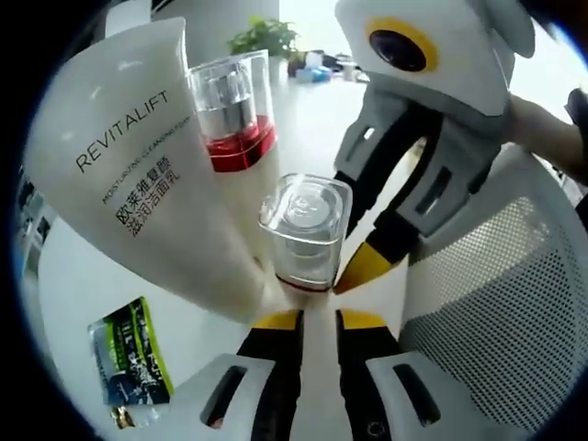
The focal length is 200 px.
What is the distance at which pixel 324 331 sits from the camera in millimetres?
142

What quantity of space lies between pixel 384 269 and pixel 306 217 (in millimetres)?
55

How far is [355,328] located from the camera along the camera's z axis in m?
0.084

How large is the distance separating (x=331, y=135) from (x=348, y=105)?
8.44 inches

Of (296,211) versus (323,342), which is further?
(323,342)

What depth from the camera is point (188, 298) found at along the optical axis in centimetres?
6.2

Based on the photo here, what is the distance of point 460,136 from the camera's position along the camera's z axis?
6.2 cm

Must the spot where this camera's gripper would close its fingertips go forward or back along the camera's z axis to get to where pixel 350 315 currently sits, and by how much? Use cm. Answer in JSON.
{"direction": "back", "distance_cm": 2.5}

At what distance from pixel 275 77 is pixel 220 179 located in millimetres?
915

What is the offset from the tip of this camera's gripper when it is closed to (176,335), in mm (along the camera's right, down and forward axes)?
(-125, 52, 3)

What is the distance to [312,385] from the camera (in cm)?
11.4

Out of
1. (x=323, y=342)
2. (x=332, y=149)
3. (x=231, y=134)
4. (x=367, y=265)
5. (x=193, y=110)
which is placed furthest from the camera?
(x=332, y=149)

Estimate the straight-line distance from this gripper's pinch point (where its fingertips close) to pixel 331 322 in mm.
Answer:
41

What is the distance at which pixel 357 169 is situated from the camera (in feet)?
0.347

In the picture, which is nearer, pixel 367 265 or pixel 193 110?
pixel 193 110

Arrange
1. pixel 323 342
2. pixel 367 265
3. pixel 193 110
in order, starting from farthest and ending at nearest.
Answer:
pixel 323 342
pixel 367 265
pixel 193 110

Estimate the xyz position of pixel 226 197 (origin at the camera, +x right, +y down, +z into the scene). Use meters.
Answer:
(-0.039, -0.013, 0.081)

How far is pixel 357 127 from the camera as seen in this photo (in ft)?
0.342

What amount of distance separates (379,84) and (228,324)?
20.3 centimetres

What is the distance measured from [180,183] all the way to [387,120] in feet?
0.335

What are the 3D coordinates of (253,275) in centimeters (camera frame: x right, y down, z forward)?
(-3.6, 3.0, 11.2)

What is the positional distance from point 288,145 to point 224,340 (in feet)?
0.951

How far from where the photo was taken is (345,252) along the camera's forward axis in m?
0.187

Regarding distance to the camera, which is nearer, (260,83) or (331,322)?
(260,83)

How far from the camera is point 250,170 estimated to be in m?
0.077

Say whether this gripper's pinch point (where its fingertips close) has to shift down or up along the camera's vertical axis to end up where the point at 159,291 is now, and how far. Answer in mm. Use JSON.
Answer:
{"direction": "down", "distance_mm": 19}

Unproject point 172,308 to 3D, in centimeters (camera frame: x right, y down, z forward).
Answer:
(-13.9, 8.1, 14.2)
